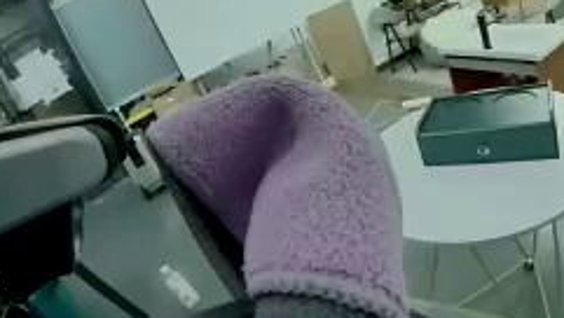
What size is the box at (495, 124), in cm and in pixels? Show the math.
Actual size ≈ 24.2 cm
Opposite edges: (416, 130), (554, 121)
Apparent size = √((554 − 416)² + (130 − 121)²) = 138 px
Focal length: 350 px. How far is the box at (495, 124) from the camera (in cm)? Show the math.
Depth = focal length × actual size ÷ apparent size = 350 × 24.2 ÷ 138 = 61.4 cm
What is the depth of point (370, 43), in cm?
432.5
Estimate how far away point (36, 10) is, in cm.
295.6
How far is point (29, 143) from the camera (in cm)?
10.9
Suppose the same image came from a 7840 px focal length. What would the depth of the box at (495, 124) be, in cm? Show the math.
Depth = focal length × actual size ÷ apparent size = 7840 × 24.2 ÷ 138 = 1374.8 cm
